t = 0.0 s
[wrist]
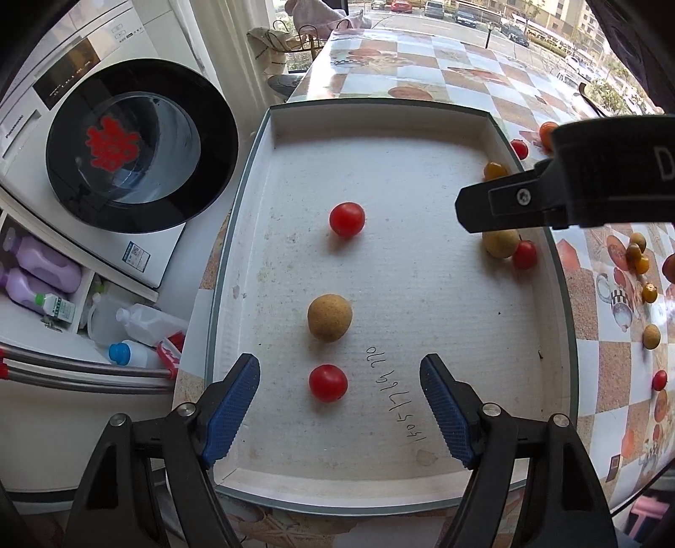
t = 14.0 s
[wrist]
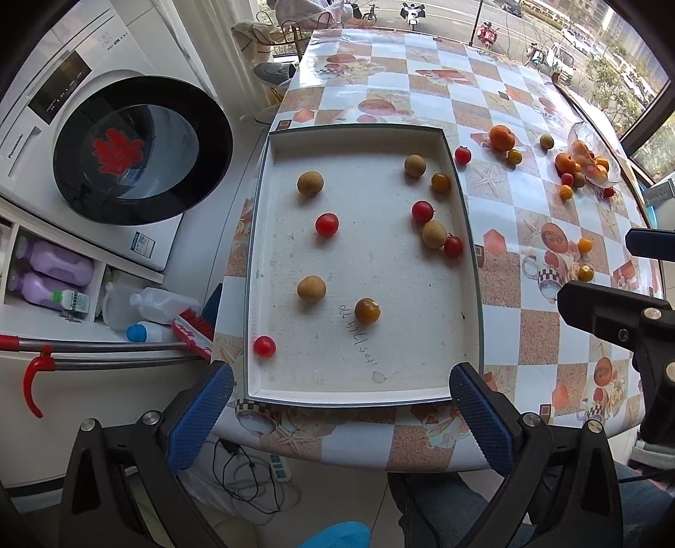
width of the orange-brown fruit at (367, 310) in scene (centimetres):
2.2
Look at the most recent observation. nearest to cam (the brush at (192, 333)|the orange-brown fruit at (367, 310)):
orange-brown fruit
